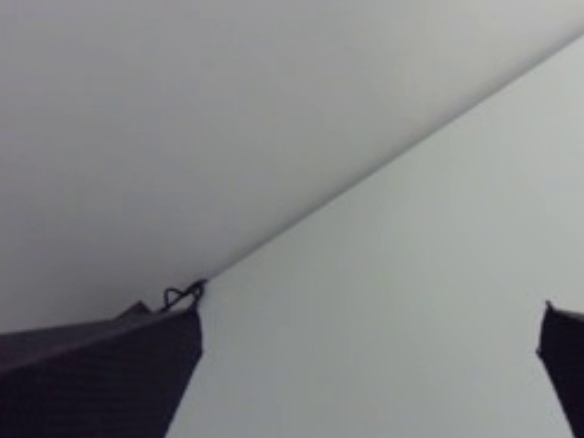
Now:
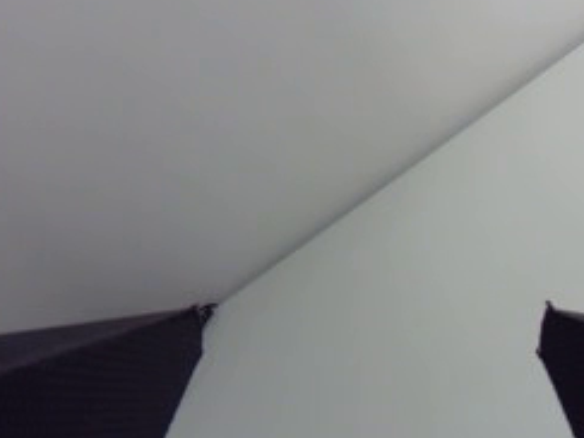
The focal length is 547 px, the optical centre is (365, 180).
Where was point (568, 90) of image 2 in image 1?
[540, 103]
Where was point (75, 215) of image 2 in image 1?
[68, 198]
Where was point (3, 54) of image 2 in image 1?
out of view
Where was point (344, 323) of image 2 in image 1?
[340, 312]
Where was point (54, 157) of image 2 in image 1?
[47, 143]
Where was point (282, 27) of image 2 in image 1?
[276, 27]
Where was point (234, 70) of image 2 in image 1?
[228, 66]
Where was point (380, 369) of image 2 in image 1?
[380, 357]
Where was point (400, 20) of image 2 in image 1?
[387, 25]
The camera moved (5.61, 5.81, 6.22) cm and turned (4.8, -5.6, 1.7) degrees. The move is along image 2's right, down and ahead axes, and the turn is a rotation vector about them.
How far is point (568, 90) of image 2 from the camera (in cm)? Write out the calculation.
In image 1: (540, 103)
Lens distortion: too large to triangulate
Depth by eye ≈ 63.9 cm
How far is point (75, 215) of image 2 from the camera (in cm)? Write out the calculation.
In image 1: (68, 198)
Lens distortion: too large to triangulate
Depth by eye ≈ 80.3 cm
